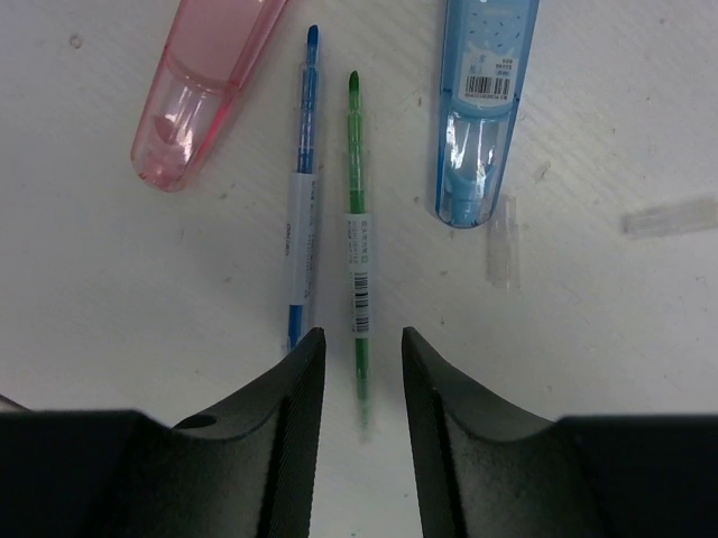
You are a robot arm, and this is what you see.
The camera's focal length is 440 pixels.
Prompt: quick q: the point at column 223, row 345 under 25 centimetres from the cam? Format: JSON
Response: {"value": true}

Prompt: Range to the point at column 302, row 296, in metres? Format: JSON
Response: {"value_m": 0.165}

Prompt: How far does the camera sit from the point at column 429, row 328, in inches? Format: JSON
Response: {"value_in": 6.9}

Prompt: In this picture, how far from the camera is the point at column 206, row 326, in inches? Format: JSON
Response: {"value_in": 6.9}

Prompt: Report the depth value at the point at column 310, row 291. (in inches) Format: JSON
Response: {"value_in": 6.7}

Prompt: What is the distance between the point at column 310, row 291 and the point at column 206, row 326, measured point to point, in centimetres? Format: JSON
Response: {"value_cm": 4.5}

